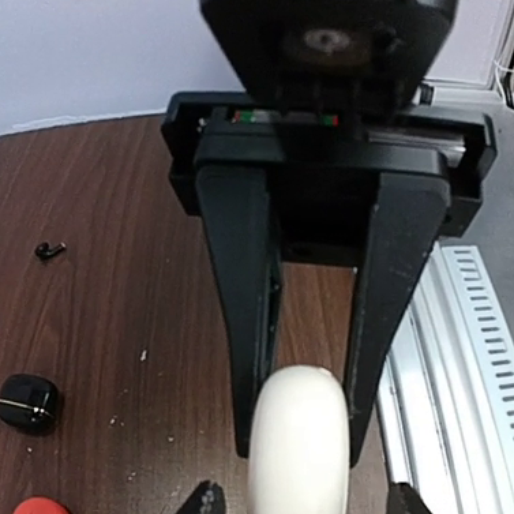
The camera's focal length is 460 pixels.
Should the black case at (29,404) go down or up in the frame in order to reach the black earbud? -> up
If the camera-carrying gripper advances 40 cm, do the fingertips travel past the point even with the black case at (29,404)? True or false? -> true
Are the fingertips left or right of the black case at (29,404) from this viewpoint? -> right
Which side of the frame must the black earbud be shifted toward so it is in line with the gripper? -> right
